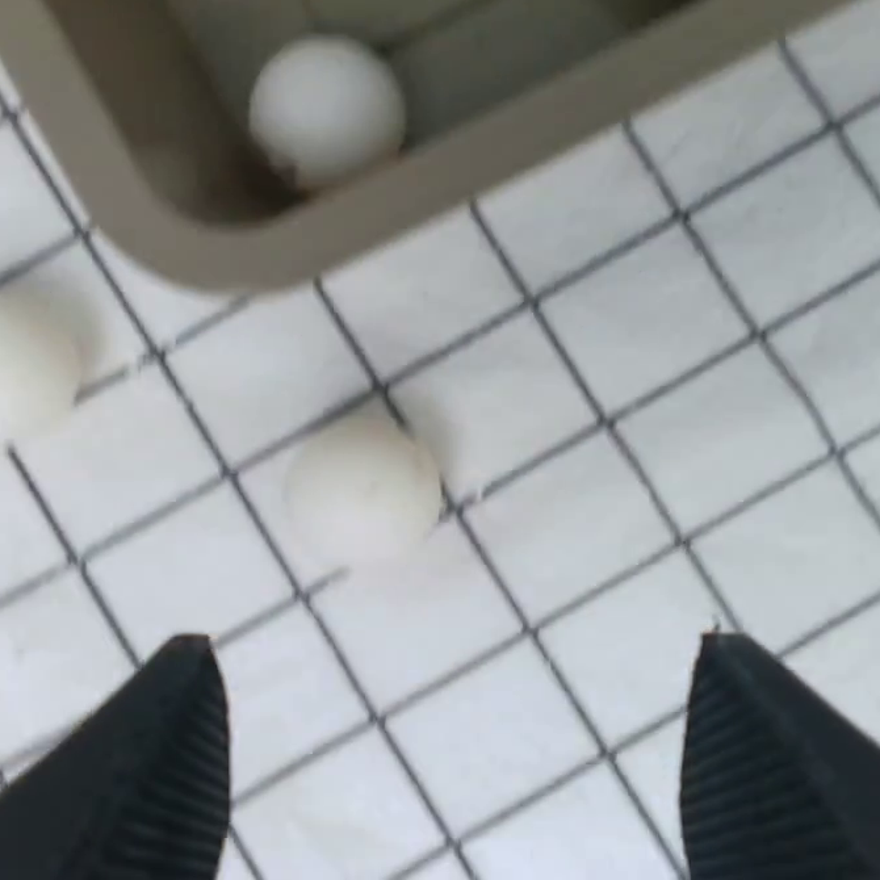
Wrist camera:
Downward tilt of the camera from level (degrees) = 88 degrees
